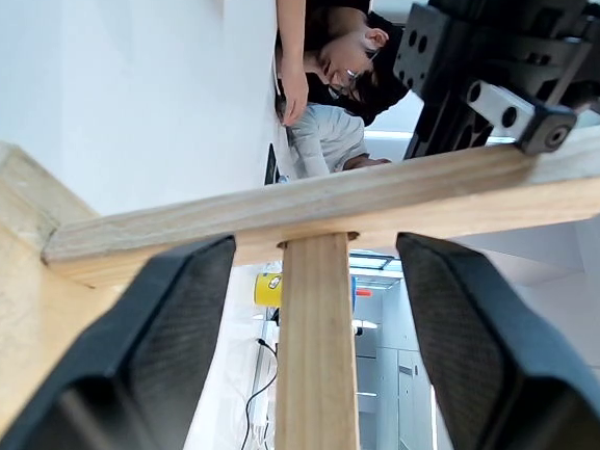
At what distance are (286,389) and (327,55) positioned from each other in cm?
90.7

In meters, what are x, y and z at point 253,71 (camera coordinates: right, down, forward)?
(-0.077, -0.253, 0.527)

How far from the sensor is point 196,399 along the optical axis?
7.8cm

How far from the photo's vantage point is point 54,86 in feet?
0.49

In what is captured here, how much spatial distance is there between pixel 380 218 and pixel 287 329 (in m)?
0.05

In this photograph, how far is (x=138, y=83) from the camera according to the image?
0.21 m

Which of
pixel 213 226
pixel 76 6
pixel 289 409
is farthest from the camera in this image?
pixel 76 6

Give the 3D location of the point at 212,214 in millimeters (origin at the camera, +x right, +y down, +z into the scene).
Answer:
(-34, -4, 124)

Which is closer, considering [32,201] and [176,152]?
[32,201]

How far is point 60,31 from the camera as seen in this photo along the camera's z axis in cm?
14.9

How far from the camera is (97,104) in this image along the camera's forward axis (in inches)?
6.95

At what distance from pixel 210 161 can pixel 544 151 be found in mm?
310

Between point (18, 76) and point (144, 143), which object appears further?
point (144, 143)

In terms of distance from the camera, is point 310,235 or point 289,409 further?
point 310,235

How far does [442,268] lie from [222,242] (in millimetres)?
59

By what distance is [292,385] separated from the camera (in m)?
0.10

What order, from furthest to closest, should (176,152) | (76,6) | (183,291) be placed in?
1. (176,152)
2. (76,6)
3. (183,291)

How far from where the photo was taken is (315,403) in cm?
10.1

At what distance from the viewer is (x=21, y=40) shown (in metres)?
0.13

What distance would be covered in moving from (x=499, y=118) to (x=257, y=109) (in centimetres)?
51.6

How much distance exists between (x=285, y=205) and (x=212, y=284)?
0.153ft

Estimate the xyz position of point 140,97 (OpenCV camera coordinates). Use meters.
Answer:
(-0.107, -0.086, 0.218)

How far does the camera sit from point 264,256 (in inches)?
5.42
